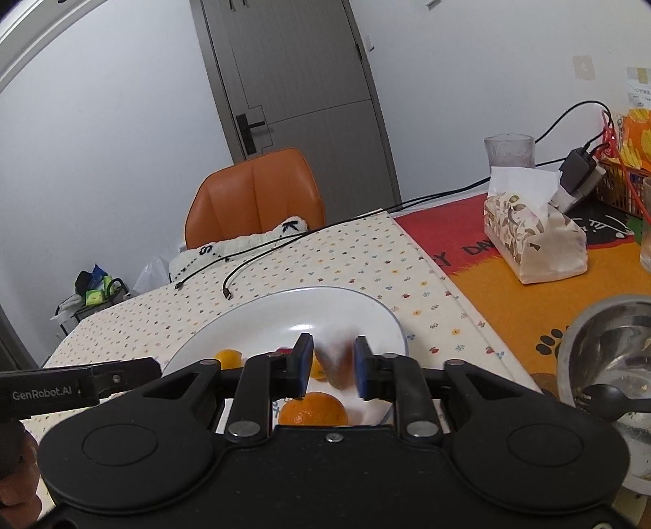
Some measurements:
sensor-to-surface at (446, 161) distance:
112.9 centimeters.
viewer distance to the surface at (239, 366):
25.4 centimeters.
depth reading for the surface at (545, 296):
24.5 centimeters.
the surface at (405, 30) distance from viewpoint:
94.6 centimeters.
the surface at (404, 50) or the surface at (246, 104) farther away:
The surface at (246, 104).
